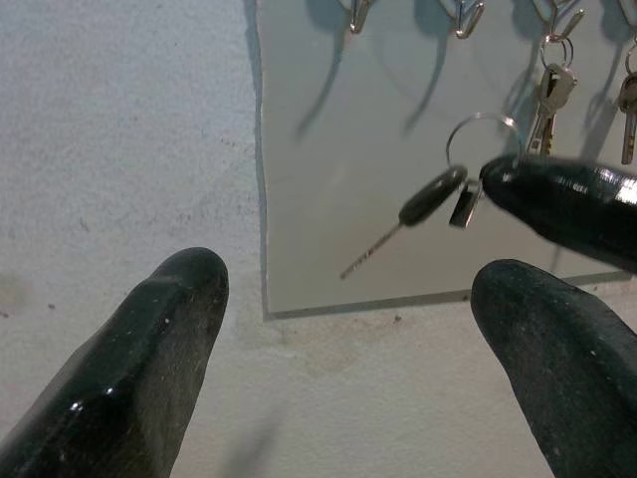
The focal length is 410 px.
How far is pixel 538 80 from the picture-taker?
9.89 inches

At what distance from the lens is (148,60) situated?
207 mm

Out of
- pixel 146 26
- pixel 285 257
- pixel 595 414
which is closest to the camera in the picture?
pixel 595 414

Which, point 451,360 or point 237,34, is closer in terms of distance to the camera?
point 237,34

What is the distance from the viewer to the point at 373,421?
325 millimetres

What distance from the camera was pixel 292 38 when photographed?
216 millimetres

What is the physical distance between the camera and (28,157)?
8.27 inches

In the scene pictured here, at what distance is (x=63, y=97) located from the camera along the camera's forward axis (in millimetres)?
204

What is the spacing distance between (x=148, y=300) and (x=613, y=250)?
143mm

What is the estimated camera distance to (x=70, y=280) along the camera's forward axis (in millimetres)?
237

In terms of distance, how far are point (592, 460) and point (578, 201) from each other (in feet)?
0.310

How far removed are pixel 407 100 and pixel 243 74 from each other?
9.6cm

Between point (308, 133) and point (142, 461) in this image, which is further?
point (308, 133)

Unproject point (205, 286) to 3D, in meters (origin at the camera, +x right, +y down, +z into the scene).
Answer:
(-0.024, 0.010, 0.084)

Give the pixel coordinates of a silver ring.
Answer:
[483,115]

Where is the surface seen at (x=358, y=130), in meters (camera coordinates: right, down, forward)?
(0.022, -0.064, 0.239)

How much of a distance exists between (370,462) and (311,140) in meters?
0.273

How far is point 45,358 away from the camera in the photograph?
0.249 m
